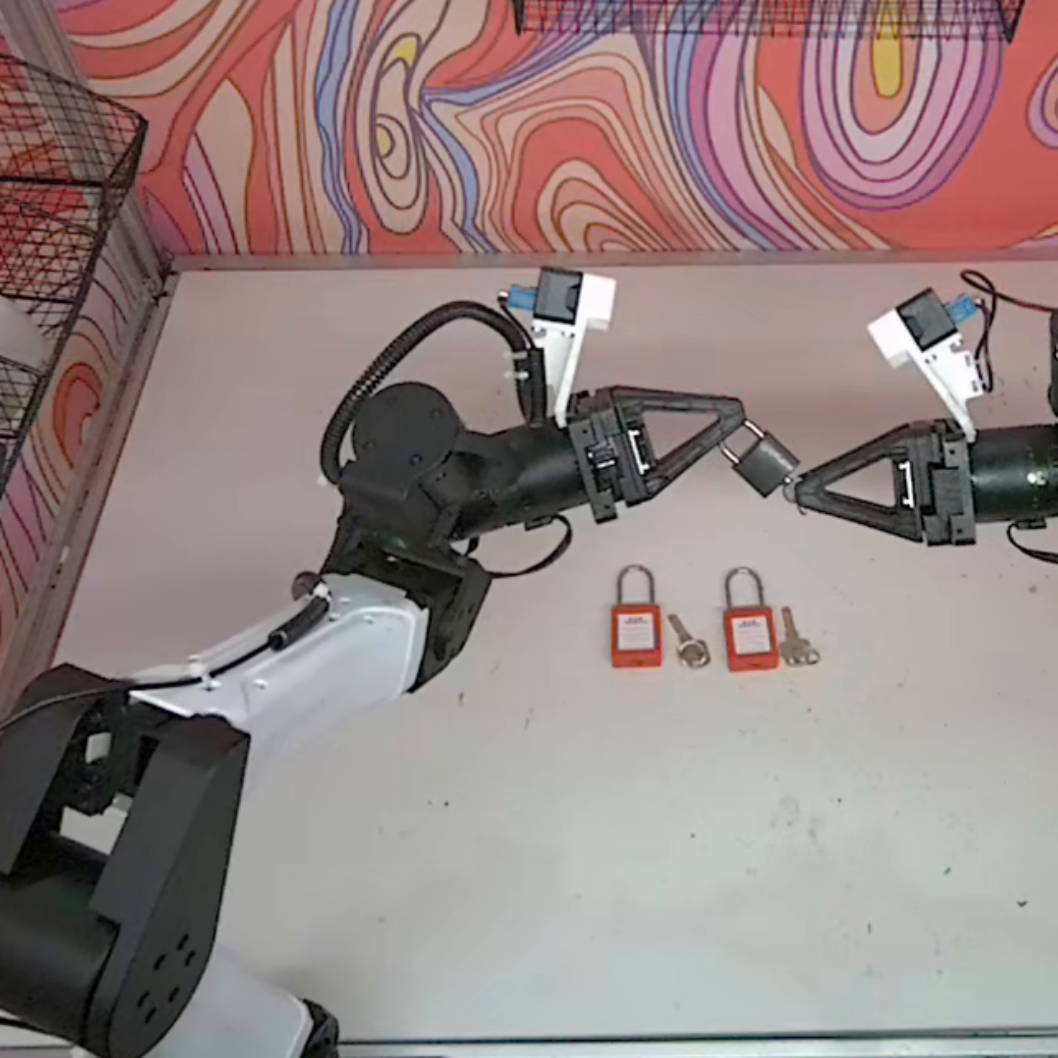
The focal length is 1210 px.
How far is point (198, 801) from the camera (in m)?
0.450
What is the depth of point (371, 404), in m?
0.647
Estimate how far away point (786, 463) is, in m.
0.738
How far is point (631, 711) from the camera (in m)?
0.926
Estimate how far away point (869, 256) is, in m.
1.279
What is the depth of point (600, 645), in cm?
95.4
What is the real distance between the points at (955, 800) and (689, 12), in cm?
69.5
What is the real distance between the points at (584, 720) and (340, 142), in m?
0.602
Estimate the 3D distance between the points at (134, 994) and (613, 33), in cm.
86.0
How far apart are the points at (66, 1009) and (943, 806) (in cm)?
61.4
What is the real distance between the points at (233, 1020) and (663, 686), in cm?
42.2
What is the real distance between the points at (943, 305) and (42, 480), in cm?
81.0
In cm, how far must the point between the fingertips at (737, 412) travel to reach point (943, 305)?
13.9
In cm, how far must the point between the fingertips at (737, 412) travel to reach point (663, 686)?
30.9
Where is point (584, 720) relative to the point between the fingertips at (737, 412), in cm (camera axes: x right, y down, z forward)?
-10.7, 24.0, 18.6
